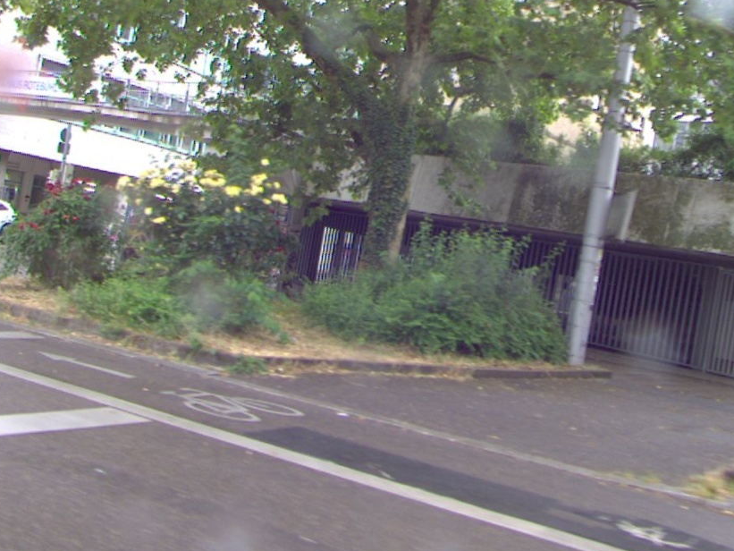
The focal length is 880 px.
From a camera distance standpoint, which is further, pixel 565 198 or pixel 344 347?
pixel 565 198

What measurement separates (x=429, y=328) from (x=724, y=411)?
4642mm

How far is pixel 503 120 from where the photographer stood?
23889mm

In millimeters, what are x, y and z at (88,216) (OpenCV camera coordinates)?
(-4268, -874, 13889)

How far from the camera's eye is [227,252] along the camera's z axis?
11810mm

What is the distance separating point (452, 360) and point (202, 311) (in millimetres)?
3772

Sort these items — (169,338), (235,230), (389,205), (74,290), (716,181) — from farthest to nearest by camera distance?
(716,181) > (389,205) > (74,290) > (235,230) > (169,338)

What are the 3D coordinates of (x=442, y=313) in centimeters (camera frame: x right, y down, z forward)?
(115, 54, 1322)

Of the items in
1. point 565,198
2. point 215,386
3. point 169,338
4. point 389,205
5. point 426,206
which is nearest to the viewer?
point 215,386

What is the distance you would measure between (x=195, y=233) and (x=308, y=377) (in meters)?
2.76

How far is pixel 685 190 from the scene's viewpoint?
19.3 metres

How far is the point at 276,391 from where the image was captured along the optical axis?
9.28m

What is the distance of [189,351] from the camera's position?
10548 mm

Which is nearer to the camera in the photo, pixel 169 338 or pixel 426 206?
pixel 169 338

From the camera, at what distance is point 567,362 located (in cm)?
1504

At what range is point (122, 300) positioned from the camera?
11553 mm

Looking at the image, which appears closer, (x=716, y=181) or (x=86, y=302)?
(x=86, y=302)

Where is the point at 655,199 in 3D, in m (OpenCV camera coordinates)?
(6.57, -1.68, 19.66)

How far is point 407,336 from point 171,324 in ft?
12.0

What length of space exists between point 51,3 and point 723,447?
17.1 meters

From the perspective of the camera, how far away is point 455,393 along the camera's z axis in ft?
35.0

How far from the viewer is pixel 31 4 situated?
20.0 metres

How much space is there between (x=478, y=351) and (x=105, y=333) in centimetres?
586
